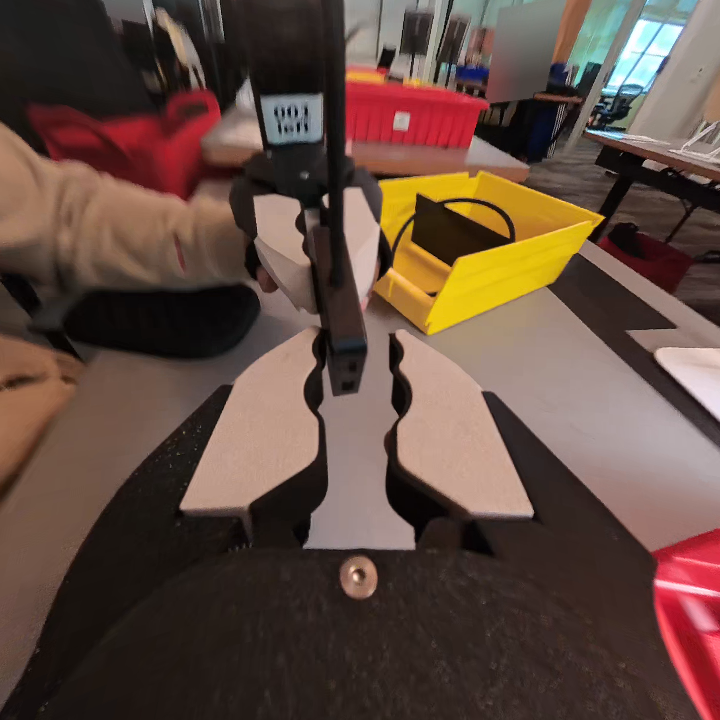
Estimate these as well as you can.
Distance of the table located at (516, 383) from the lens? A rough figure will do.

~33 centimetres.

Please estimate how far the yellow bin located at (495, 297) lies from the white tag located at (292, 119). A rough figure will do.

~30 centimetres.

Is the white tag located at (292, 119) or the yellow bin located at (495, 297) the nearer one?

The white tag.

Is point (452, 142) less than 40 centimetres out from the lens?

No.

